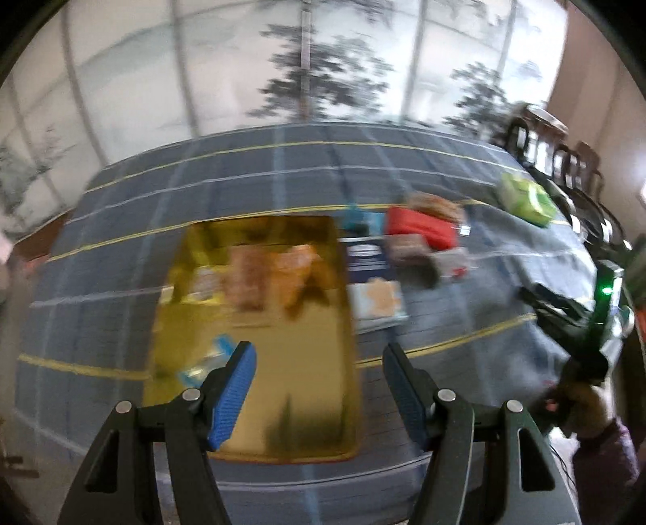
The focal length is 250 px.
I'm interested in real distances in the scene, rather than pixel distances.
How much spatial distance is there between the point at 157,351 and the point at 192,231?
0.464ft

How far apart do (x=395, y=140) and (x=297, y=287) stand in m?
0.466

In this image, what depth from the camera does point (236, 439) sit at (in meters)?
0.182

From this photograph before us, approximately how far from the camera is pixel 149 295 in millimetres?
258

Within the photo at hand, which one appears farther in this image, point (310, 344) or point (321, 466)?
point (310, 344)

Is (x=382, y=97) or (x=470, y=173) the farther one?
(x=382, y=97)

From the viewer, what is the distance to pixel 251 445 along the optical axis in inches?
7.09

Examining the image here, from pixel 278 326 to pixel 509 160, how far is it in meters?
0.829

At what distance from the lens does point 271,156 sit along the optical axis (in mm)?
427

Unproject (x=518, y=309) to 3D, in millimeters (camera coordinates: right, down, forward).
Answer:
(277, 41, 260)

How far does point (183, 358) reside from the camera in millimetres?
217

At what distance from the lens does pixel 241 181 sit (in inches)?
14.94

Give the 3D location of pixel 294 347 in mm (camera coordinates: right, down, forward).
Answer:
(-23, 66, 235)

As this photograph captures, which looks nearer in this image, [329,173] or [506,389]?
[506,389]

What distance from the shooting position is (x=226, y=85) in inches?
27.79

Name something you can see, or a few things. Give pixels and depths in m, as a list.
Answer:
- small blue-ended wrapper (210, 360): 0.208 m

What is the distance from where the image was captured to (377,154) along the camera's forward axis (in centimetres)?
44.5

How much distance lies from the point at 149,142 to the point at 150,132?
50 millimetres
